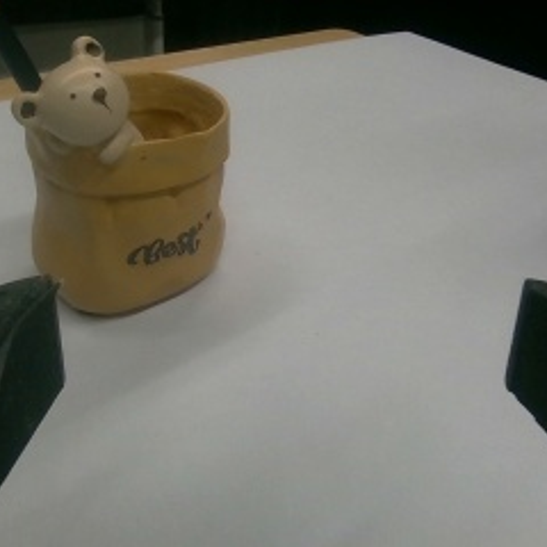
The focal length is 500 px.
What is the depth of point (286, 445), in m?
0.17
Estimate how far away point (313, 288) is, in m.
0.23
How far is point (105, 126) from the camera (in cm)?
15.2
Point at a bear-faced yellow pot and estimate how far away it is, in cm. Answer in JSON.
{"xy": [131, 192], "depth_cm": 17.4}
